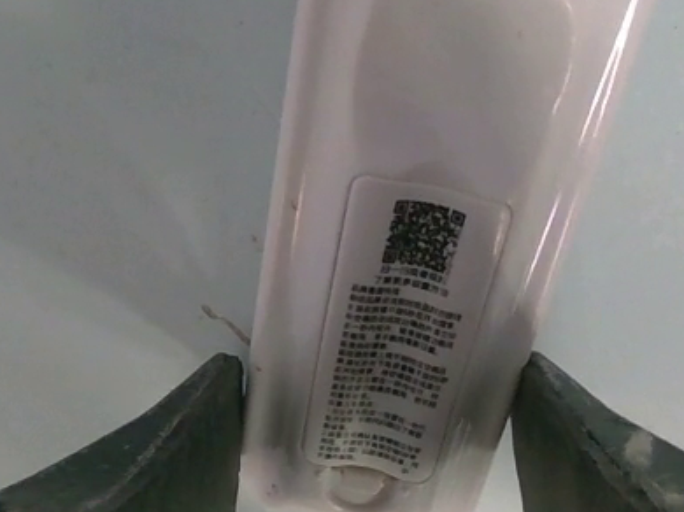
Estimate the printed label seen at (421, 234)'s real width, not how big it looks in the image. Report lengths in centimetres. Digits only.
2.5
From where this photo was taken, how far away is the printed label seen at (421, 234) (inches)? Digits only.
4.7
